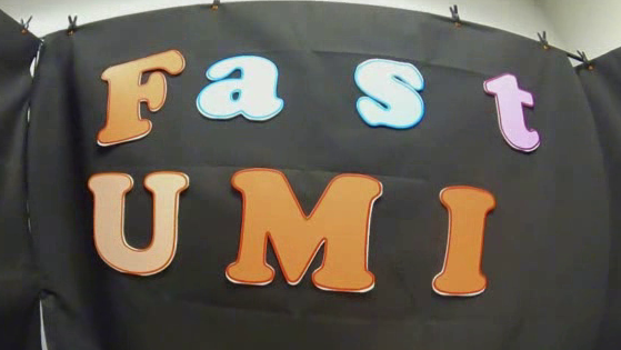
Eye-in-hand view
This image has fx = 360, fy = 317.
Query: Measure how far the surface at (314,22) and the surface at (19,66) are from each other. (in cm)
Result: ~96.9 cm
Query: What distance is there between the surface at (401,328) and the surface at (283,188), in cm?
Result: ~48.9 cm
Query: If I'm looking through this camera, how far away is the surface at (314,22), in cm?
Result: ~98.5 cm
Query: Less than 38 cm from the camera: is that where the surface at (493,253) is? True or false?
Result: False
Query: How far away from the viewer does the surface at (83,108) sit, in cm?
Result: ~91.8 cm
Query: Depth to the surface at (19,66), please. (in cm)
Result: ~85.9 cm
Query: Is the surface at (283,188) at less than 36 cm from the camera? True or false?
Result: False
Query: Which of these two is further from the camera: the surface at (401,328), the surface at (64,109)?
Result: The surface at (64,109)
